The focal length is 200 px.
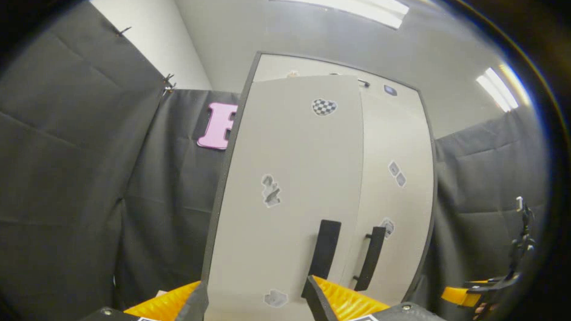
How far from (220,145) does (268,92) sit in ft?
2.254

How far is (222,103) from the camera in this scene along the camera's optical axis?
1167 mm

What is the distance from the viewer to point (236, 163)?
0.403m

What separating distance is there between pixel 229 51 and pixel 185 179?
204.7cm

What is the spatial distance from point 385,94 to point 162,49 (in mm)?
1892

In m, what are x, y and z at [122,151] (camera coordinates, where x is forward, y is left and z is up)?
(0.778, 0.877, 0.089)

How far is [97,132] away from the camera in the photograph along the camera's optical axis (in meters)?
0.591

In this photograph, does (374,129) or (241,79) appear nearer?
(374,129)

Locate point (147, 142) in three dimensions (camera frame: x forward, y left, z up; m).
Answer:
(0.950, 0.824, 0.152)

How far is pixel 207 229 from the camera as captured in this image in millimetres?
849

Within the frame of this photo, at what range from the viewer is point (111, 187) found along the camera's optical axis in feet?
2.256

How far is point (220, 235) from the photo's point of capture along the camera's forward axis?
13.72 inches

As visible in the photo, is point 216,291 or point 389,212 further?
point 389,212

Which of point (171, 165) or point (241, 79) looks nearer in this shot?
point (171, 165)

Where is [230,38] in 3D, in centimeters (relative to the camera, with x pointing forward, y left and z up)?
(179.2, 54.4, 168.4)

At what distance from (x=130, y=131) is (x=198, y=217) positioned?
70.1 centimetres

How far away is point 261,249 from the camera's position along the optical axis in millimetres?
321

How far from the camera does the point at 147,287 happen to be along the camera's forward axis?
0.618m

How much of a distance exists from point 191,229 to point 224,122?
0.724 metres

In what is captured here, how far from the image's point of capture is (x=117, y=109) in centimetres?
71.3

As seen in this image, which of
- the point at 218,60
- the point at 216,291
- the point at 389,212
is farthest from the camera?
the point at 218,60

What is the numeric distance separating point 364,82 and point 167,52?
6.194 ft

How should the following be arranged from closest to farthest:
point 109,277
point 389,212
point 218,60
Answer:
point 389,212, point 109,277, point 218,60
